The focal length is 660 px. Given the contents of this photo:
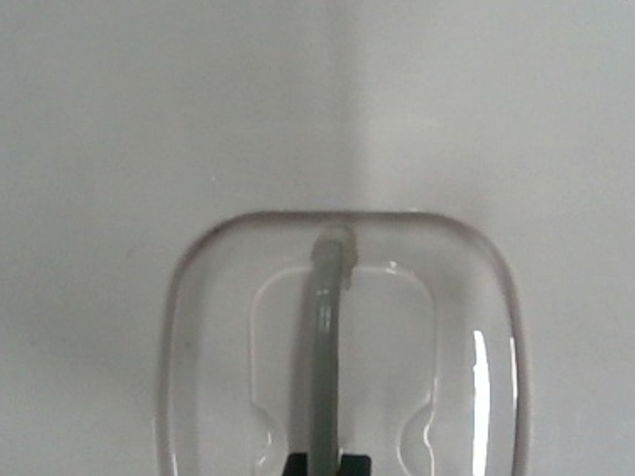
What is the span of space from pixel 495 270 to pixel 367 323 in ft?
0.12

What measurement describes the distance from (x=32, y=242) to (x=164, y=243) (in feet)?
0.11

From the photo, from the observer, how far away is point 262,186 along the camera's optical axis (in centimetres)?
16.7

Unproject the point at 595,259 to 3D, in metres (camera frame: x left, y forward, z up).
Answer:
(-0.072, 0.164, -0.005)

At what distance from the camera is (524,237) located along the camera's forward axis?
0.16m

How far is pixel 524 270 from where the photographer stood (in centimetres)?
16.5

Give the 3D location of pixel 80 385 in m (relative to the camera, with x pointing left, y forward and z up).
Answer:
(0.062, 0.176, -0.039)

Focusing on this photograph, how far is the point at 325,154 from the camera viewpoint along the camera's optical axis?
0.539 feet

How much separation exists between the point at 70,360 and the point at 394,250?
0.294 feet

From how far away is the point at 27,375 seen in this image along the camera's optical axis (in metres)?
0.18

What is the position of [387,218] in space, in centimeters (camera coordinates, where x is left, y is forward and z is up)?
(-1.8, 16.4, 0.5)

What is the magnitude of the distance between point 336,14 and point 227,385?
9.7cm

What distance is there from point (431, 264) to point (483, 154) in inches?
1.20

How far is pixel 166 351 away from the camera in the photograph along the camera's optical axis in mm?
174

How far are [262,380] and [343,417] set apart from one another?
0.02 metres

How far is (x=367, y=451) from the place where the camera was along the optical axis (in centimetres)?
17.0

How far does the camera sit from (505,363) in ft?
0.55

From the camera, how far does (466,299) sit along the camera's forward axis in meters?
0.17
